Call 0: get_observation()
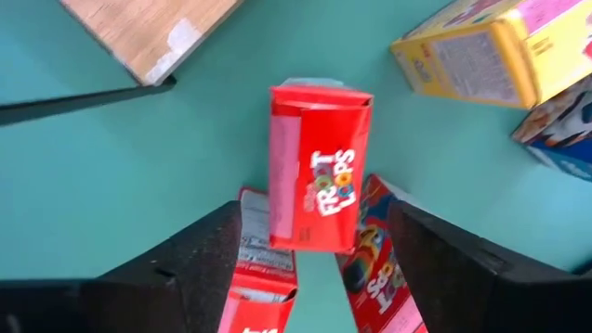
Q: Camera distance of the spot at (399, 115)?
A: Around 254 mm.
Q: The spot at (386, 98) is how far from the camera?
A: Looks like 250 mm.
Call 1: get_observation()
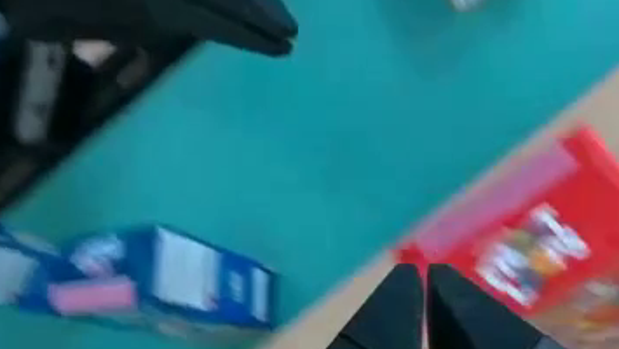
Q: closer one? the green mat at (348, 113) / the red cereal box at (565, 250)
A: The red cereal box is nearer.
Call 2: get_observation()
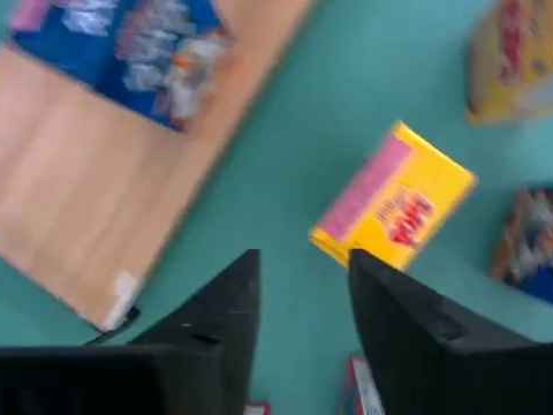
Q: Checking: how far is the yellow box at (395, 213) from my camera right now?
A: The yellow box at (395, 213) sits about 178 mm away.
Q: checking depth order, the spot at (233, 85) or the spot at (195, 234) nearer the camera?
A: That's the spot at (233, 85).
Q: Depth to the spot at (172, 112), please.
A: It's 220 mm away.
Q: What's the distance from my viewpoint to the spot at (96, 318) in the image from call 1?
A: I'd estimate 338 mm.
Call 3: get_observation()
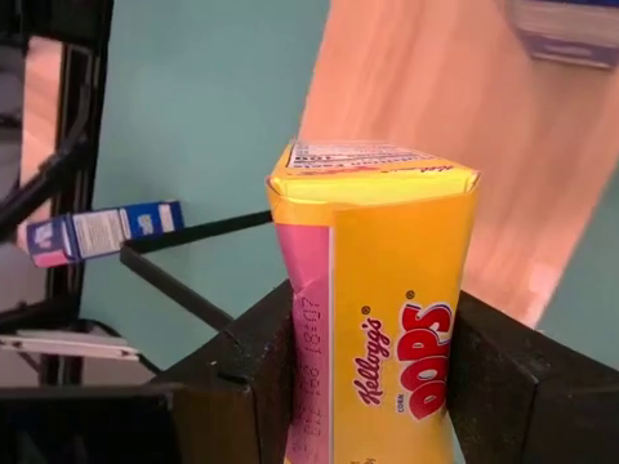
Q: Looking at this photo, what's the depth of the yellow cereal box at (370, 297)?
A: It's about 74 mm away.
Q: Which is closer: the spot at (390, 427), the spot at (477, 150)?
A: The spot at (390, 427) is in front.
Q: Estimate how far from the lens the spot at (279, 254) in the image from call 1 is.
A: Depth: 404 mm.
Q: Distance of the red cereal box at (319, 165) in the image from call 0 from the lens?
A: I'd say 133 mm.
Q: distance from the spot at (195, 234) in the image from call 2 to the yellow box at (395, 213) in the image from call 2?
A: Approximately 189 mm.
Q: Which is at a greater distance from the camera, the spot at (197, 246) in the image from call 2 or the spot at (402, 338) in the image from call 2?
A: The spot at (197, 246) in the image from call 2 lies farther out.
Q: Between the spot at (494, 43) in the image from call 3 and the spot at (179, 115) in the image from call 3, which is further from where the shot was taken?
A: I think the spot at (179, 115) in the image from call 3.
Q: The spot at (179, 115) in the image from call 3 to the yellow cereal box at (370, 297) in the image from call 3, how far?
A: Close to 400 mm.
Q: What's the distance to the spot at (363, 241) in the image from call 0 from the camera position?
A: The depth is 227 mm.
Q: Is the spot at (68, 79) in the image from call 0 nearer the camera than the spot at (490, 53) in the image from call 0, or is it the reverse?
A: The closer one is the spot at (490, 53) in the image from call 0.
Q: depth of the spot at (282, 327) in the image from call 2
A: 309 mm.
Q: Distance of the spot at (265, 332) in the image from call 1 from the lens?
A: 378 mm, roughly.
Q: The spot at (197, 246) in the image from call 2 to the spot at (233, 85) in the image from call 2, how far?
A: About 134 mm.
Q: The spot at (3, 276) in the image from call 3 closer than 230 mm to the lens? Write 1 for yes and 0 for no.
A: 0
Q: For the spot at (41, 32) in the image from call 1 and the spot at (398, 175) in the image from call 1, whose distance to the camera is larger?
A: The spot at (398, 175) in the image from call 1, I'd say.
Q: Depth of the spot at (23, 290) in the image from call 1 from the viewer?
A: Maybe 426 mm.
